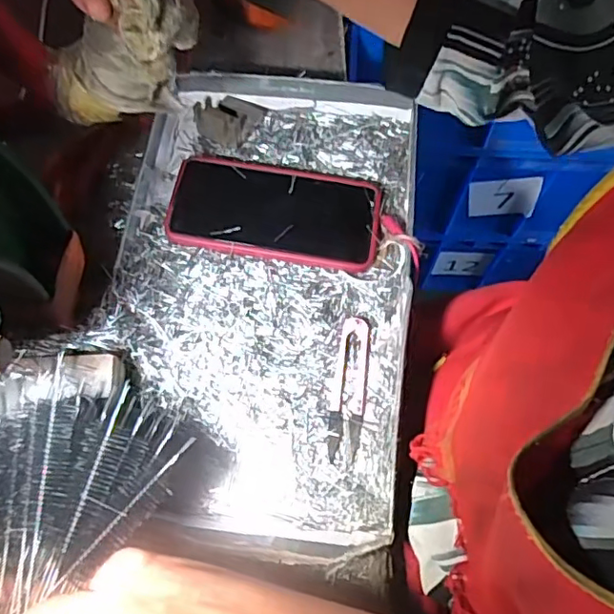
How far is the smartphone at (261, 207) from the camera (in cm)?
44.0
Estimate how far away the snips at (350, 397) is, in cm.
40.1
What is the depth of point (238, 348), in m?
0.407
